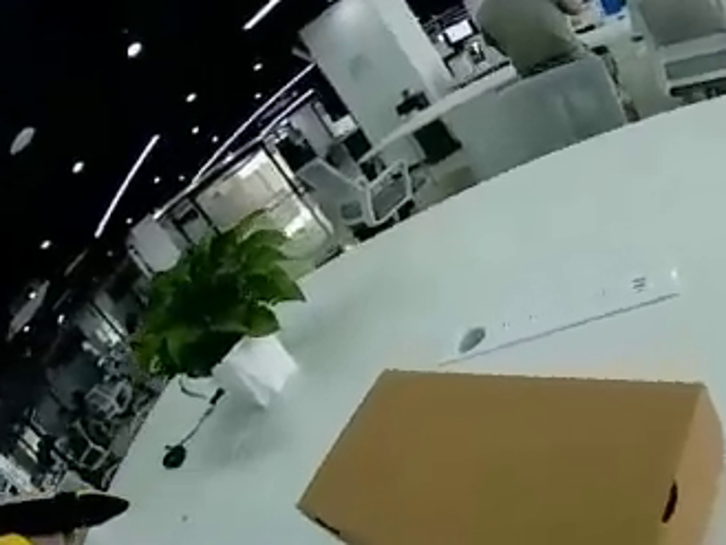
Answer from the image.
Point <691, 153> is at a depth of 569mm.
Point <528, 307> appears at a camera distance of 516mm.
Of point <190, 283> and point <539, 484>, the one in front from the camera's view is point <539, 484>.
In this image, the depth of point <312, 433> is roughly 622mm.
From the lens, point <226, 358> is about 747mm away.
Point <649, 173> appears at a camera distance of 595mm.
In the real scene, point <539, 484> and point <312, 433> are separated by 457mm, point to point.
